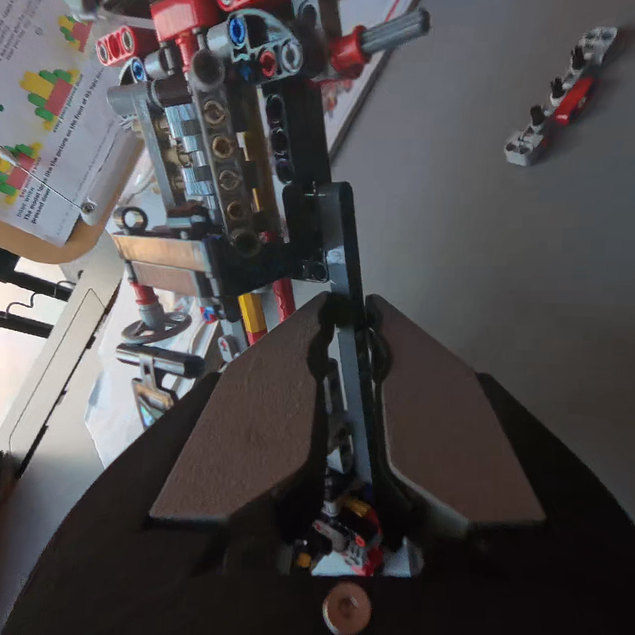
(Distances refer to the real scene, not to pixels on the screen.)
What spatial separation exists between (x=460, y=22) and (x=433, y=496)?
1.047 ft

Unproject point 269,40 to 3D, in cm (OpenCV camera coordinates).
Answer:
(-1.1, -6.7, 10.0)

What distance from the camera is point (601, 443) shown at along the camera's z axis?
0.459 feet

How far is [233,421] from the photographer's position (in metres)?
0.083

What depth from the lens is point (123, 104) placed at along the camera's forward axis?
0.139 metres

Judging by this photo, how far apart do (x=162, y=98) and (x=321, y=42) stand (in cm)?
5.2

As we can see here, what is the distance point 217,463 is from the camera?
7.4cm

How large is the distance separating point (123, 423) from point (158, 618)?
38.0cm

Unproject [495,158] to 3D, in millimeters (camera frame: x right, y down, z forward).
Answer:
(100, -88, 216)

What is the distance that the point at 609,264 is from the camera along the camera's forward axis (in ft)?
0.521

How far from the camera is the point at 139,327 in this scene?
0.191 meters

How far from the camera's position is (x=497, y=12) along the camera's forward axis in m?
0.250

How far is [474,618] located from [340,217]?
98mm

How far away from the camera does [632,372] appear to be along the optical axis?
141 mm

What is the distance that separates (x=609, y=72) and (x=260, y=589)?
0.256 m

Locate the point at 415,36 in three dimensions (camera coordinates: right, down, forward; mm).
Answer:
(23, -64, 92)

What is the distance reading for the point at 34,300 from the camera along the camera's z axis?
231.6cm
